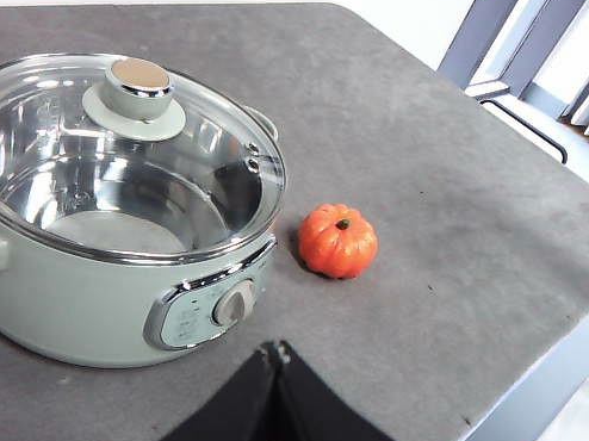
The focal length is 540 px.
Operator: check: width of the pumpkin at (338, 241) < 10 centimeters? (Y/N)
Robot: Y
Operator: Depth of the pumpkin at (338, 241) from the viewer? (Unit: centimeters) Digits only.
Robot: 54.8
